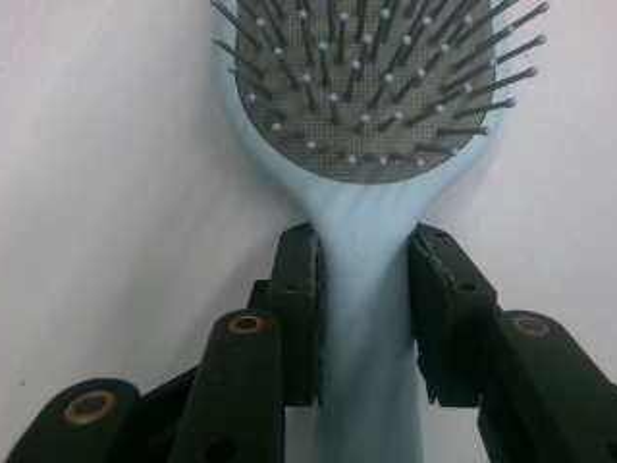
1. The surface at (290, 382) and the surface at (6, 143): which is further from the camera?
Options: the surface at (290, 382) | the surface at (6, 143)
the surface at (6, 143)
2. I want to know how far the surface at (6, 263) is from the camera.
Options: 115 mm | 70 mm | 311 mm | 189 mm
115 mm
3. Camera-to-surface at (577, 298) range?
Options: 175 mm | 110 mm
110 mm
4. Give me the direct distance from the surface at (290, 382) to the surface at (6, 143).
Options: 69 mm | 104 mm
104 mm
